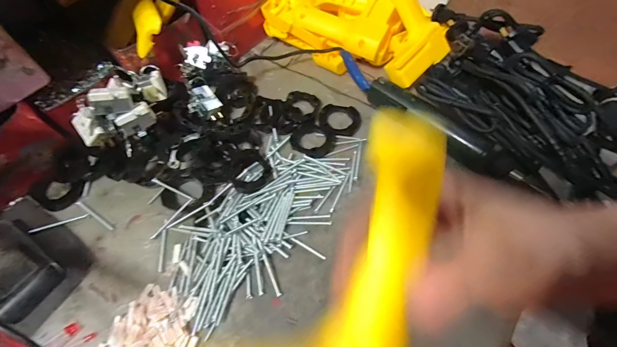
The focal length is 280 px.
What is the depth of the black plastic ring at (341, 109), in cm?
40.1
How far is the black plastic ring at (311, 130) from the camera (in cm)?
37.9
